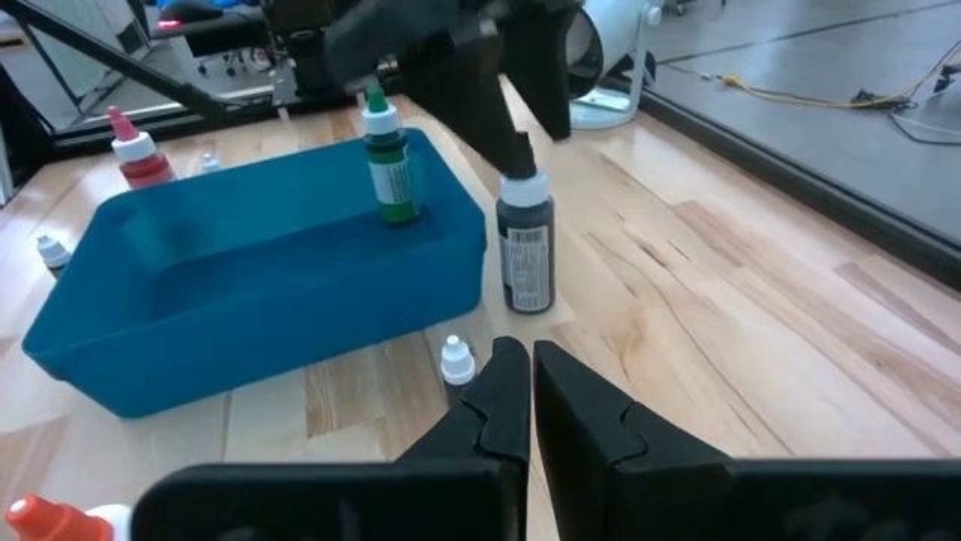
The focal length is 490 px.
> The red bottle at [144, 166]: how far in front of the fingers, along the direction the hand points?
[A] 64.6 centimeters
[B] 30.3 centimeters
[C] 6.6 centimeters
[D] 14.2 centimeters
B
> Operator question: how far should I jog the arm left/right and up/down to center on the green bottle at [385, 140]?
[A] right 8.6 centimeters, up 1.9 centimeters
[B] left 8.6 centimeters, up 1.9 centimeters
B
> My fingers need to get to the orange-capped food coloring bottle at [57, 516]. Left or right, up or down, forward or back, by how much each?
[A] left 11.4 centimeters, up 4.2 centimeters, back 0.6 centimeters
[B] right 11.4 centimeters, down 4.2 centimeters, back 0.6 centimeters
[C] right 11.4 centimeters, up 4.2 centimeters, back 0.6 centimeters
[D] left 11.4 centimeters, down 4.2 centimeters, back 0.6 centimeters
D
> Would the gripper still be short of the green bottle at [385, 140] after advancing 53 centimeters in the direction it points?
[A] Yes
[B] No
B
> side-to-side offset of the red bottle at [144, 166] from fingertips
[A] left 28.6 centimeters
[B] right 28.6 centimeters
A
